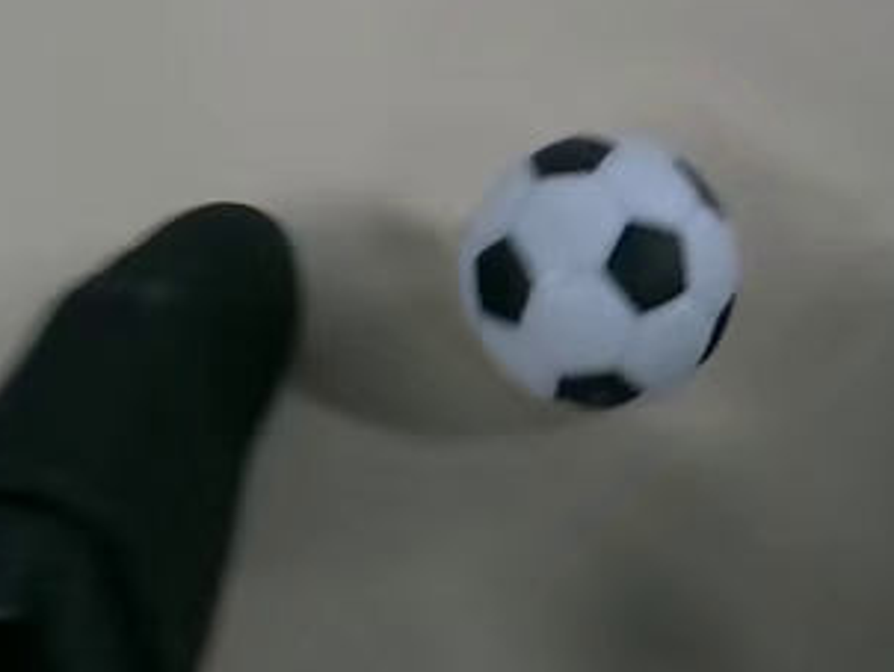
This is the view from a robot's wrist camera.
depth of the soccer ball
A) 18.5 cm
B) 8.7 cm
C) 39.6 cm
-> B
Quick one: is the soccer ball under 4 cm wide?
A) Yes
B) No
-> A
